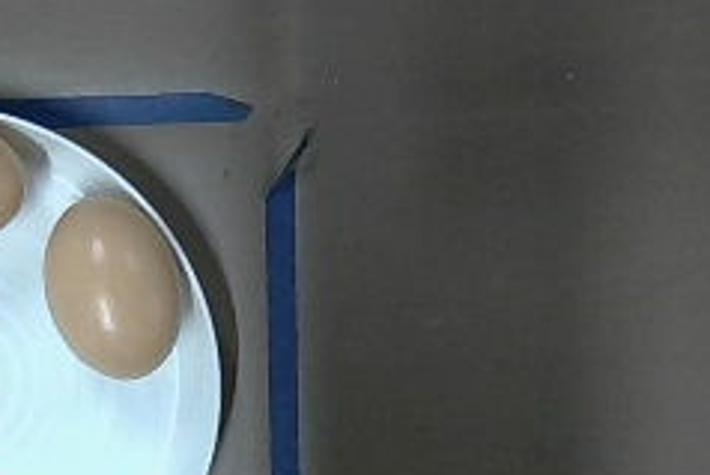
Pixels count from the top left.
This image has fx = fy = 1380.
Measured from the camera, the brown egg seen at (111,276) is 17in away.
